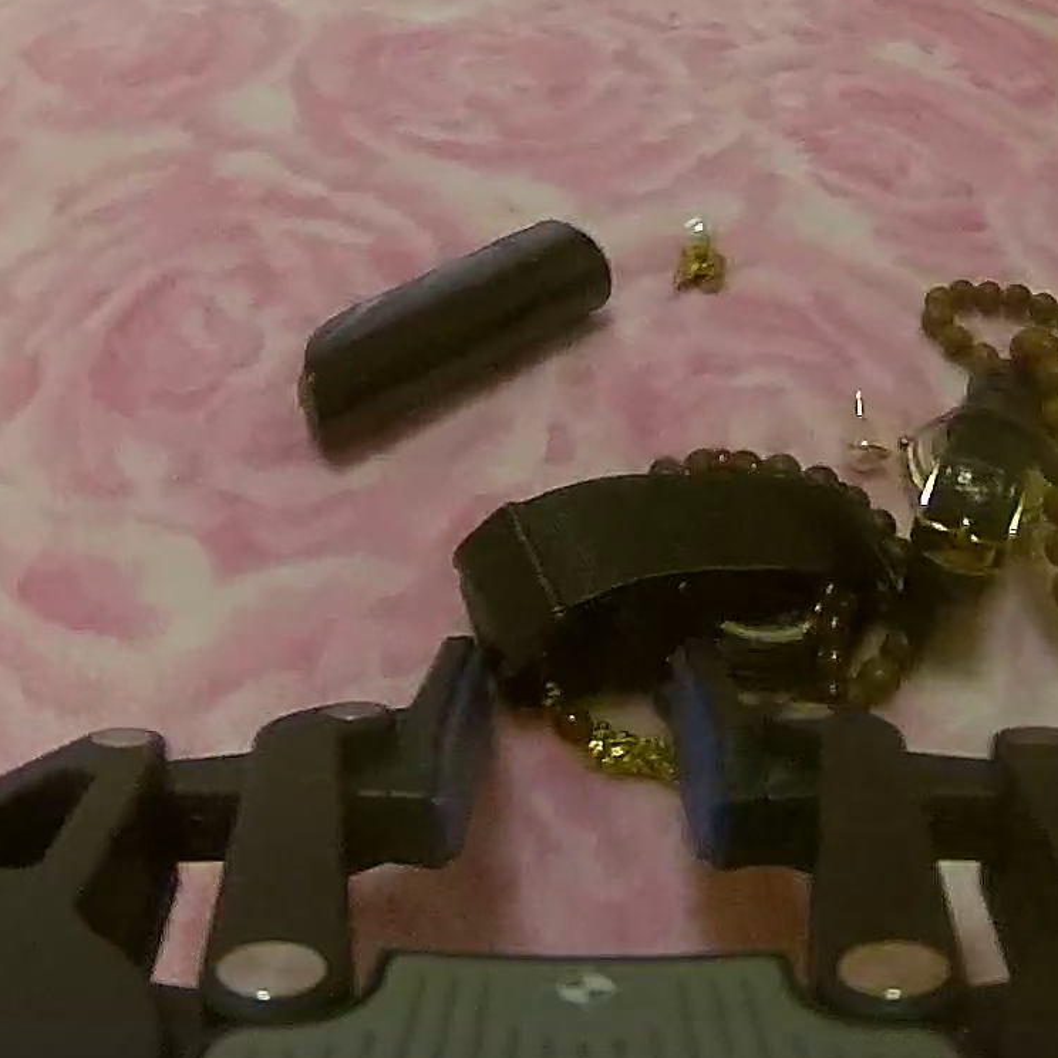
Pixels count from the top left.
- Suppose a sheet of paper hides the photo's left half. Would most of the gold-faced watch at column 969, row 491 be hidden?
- No.
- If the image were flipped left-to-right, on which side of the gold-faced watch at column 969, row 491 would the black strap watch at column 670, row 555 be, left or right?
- Right.
